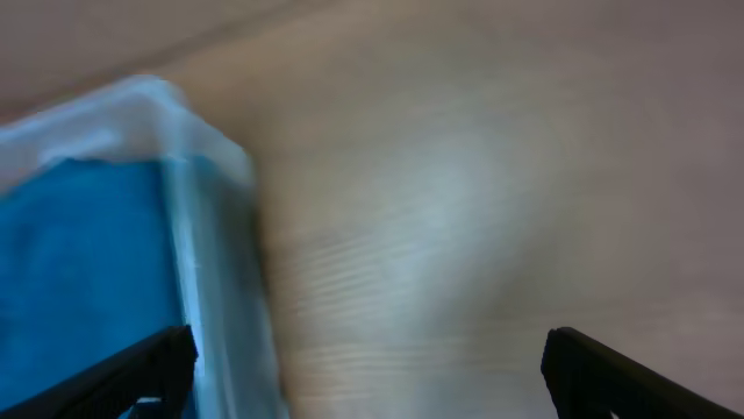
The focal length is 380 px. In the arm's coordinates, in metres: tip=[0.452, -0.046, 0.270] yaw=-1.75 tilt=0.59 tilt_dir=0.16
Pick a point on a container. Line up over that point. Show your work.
Container: pixel (215, 268)
Going straight down, the gripper lands at: (431, 280)
Gap right in the image ≈ -0.167 m
Gap up in the image ≈ 0.011 m
Image right, in the arm's axes = (cos(yaw), sin(yaw)) = (cos(-1.75), sin(-1.75)) = (-0.178, -0.984)
Image up, in the arm's axes = (-sin(yaw), cos(yaw)) = (0.984, -0.178)
Move = gap right × image right + gap up × image up = -0.167 × (-0.178, -0.984) + 0.011 × (0.984, -0.178) = (0.041, 0.162) m
New position = tip + move = (0.452, -0.046) + (0.041, 0.162) = (0.493, 0.116) m
Length of the move = √(0.041² + 0.162²) = 0.167 m
Lined up to begin with (within 0.02 m)? 0.167 ≥ 0.02, so no
